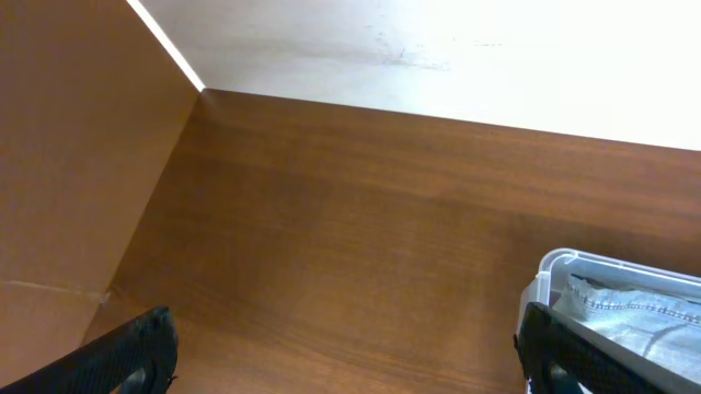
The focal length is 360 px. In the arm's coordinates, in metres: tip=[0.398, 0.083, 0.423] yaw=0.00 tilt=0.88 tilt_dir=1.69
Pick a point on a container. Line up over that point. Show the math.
Container: at (619, 274)
Where the gripper would land: (394, 347)
Offset right in the image ≈ 0.245 m
Offset up in the image ≈ 0.071 m
Image right, in the arm's axes = (cos(yaw), sin(yaw)) = (cos(0.00), sin(0.00)) = (1.000, 0.000)
Image up, in the arm's axes = (-sin(yaw), cos(yaw)) = (0.000, 1.000)
Move = offset right × image right + offset up × image up = 0.245 × (1.000, 0.000) + 0.071 × (0.000, 1.000) = (0.245, 0.071) m
Goal = tip + move = (0.398, 0.083) + (0.245, 0.071) = (0.643, 0.154) m
Length of the move = √(0.245² + 0.071²) = 0.255 m
Already lined up (within 0.02 m)? 0.255 ≥ 0.02, so no
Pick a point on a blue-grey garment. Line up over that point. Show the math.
Blue-grey garment: at (648, 321)
Where the gripper would land: (394, 347)
Offset right in the image ≈ 0.274 m
Offset up in the image ≈ 0.025 m
Image right, in the arm's axes = (cos(yaw), sin(yaw)) = (cos(0.00), sin(0.00)) = (1.000, 0.000)
Image up, in the arm's axes = (-sin(yaw), cos(yaw)) = (0.000, 1.000)
Move = offset right × image right + offset up × image up = 0.274 × (1.000, 0.000) + 0.025 × (0.000, 1.000) = (0.274, 0.025) m
Goal = tip + move = (0.398, 0.083) + (0.274, 0.025) = (0.672, 0.108) m
Length of the move = √(0.274² + 0.025²) = 0.275 m
Already lined up (within 0.02 m)? 0.275 ≥ 0.02, so no
